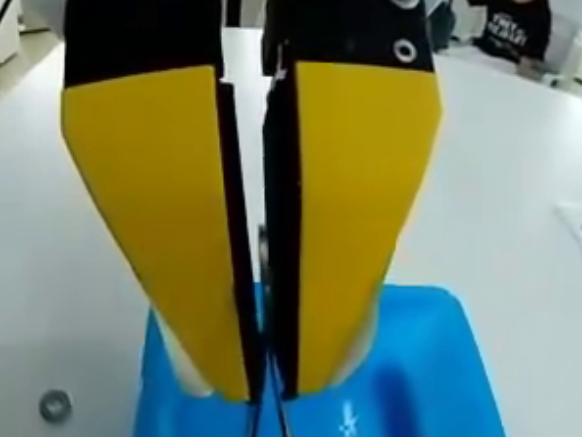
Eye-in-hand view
Prompt: Give me the range from the camera to the surface at [343, 351]. Measure in centimetres.
Response: 6.0 centimetres.

Prompt: is the surface at [71, 259] nearer to camera compared to the surface at [579, 134]
Answer yes or no.
Response: Yes.

Prompt: The surface at [81, 218] closer than 10 centimetres to the lens? Answer yes or no.
Response: No.

Prompt: what's the real distance the surface at [483, 200] to the surface at [488, 10]
Measure in centimetres.
Response: 190.7 centimetres.

